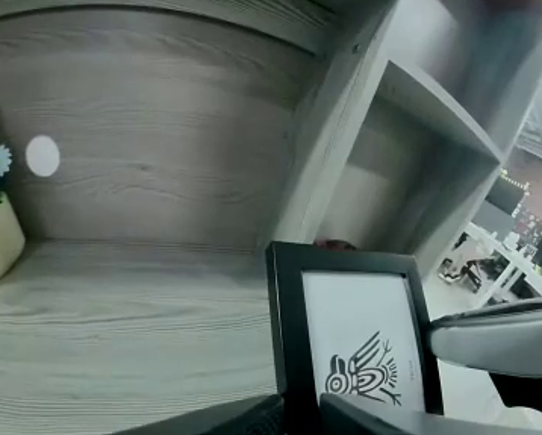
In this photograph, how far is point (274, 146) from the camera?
30.8 centimetres

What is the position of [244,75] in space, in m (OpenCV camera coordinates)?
(-0.034, -0.168, 0.263)

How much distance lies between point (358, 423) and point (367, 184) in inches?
14.48

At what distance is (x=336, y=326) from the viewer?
0.11 metres

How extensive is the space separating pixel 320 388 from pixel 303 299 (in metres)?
0.05

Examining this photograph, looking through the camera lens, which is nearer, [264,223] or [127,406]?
[127,406]

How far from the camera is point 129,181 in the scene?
0.923 feet

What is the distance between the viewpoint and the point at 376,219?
0.41 metres

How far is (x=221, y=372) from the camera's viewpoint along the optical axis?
0.561 feet

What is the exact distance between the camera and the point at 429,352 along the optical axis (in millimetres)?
104

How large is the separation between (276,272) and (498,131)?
395 millimetres

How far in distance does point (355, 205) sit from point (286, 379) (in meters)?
0.34

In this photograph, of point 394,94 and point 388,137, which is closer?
point 394,94

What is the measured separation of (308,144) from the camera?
244 mm

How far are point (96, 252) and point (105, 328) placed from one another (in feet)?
0.43

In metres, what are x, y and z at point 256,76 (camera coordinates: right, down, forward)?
(-0.020, -0.168, 0.266)

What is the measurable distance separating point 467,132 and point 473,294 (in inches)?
122.77

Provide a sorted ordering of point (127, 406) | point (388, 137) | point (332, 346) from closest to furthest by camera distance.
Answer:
point (332, 346) → point (127, 406) → point (388, 137)

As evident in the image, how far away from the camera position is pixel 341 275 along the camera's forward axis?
0.403 ft

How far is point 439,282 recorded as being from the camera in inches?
82.16

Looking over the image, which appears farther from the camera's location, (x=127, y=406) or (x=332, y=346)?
(x=127, y=406)

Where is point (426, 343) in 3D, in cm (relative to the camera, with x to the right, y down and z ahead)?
(9.8, 7.6, 10.8)

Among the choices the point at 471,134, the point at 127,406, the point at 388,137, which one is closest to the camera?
the point at 127,406
